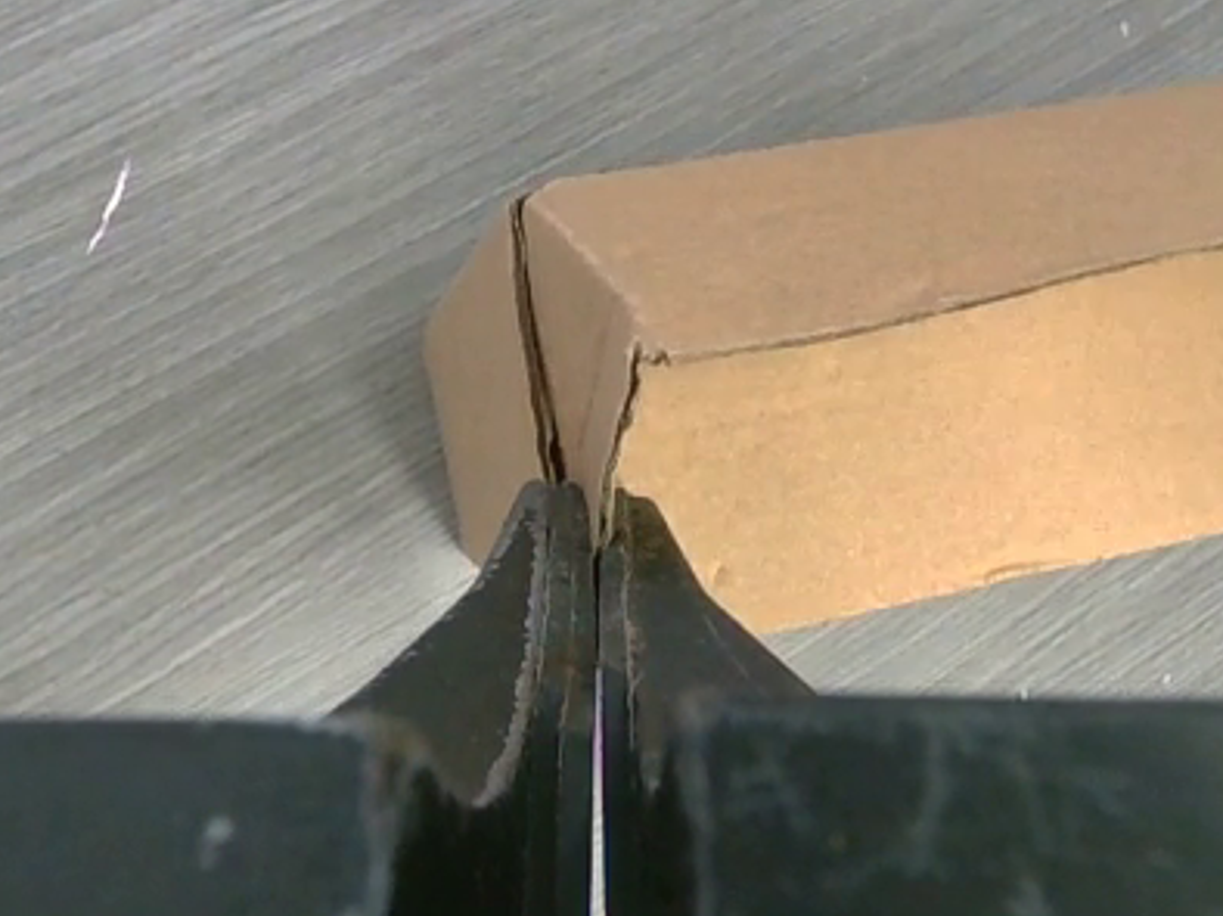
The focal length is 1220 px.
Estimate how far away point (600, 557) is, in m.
0.12
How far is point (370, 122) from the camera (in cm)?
33.2
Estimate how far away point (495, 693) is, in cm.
8.3
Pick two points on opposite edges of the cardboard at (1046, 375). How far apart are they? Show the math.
Real size ≈ 6.4 cm
Endpoints: (1007, 116), (1074, 561)
Size in the image = sqrt((1074 - 1007)^2 + (561 - 116)^2) = 450 px
